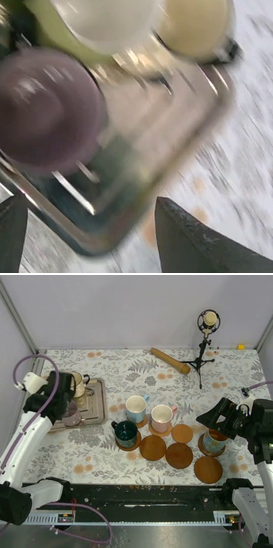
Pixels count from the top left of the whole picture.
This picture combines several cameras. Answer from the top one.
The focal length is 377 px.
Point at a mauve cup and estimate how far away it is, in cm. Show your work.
Pixel: (45, 111)
Opposite edges: (5, 162), (80, 64)
Size in the image = sqrt((80 - 5)^2 + (162 - 64)^2) = 123 px
Actual size ≈ 8.8 cm
Distance = focal length * actual size / size in the image = 377 * 8.8 / 123 = 27.0 cm
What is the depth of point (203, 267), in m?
0.081
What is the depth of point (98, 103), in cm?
27.6
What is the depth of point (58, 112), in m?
0.272
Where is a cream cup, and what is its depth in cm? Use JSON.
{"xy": [194, 2], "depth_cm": 30.6}
